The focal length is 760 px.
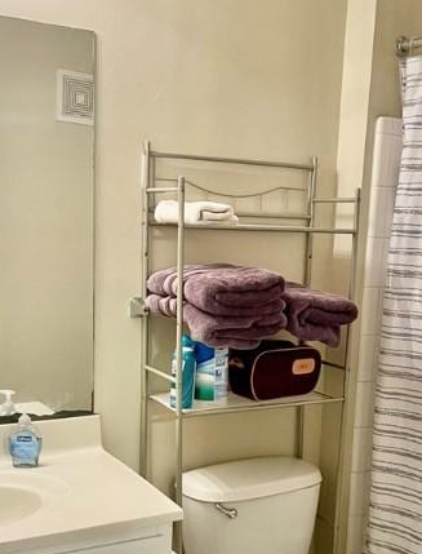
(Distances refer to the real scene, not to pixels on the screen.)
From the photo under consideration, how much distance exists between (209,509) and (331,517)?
20.8 inches

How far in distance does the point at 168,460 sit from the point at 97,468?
1.06 ft

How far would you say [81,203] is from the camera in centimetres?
200

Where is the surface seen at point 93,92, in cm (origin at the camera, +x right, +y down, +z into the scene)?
(-29, -46, 200)

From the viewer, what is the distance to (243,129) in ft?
7.30

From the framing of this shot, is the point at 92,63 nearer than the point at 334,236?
Yes

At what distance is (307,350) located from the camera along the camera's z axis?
2115 mm

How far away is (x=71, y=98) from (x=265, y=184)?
613 millimetres

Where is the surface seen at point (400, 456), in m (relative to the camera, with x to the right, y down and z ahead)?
(0.56, 0.53, 2.18)

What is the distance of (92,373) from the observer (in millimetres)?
2051

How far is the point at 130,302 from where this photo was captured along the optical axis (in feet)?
6.86

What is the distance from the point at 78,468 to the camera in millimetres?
1898

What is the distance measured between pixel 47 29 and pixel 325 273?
105cm

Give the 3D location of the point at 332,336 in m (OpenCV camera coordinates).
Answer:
(0.33, 0.16, 2.03)

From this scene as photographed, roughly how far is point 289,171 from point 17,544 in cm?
134

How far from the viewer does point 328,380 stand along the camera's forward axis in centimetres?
237

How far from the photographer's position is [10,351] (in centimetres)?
194

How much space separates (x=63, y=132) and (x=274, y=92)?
0.65 metres

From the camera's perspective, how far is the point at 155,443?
7.07 ft
